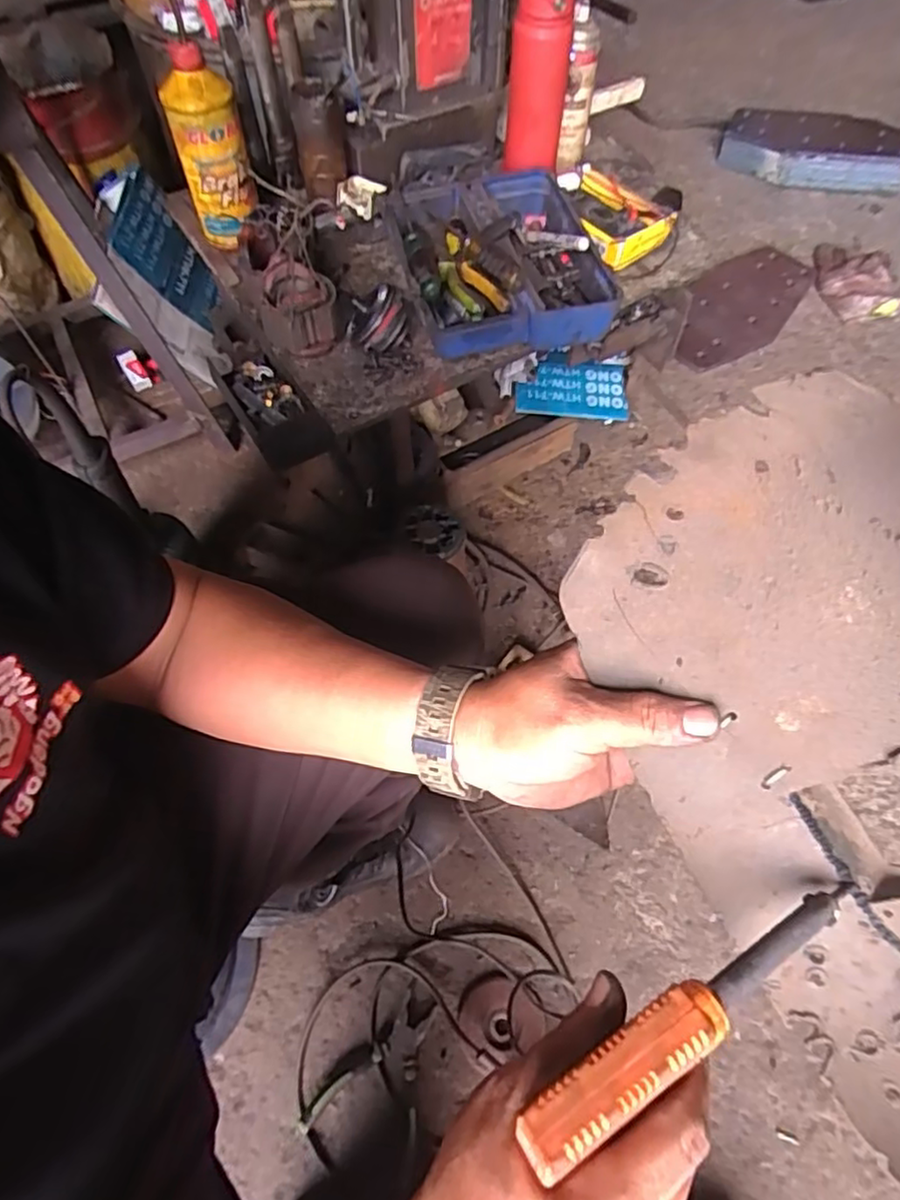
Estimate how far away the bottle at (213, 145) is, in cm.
82.2
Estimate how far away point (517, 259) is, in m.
0.787
